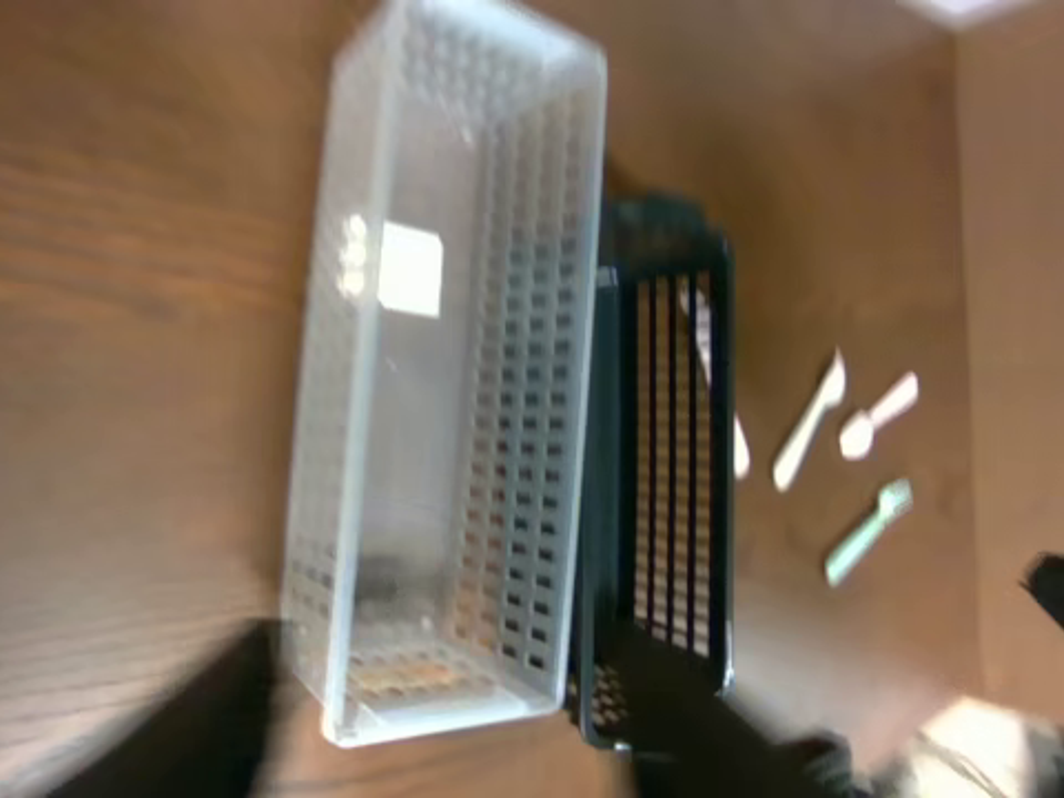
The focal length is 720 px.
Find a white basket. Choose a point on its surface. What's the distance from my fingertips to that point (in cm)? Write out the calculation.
Where the fingertips would meet: at (432, 654), depth ≈ 9.5 cm
White basket: at (442, 400), depth ≈ 41.8 cm
Forward = object depth − fingertip depth = 41.8 − 9.5 = 32.3 cm
Right of the fingertips ≈ 0.2 cm
Down from the fingertips ≈ -3.3 cm
Straight-line distance = √(forward² + right² + down²) = √(32.3² + 0.2² + (-3.3)²) = 32.5 cm
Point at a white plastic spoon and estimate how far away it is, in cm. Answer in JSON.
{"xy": [865, 422], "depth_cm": 71.2}
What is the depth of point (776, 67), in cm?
63.2
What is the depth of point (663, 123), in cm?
54.3
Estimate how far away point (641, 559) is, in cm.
48.2
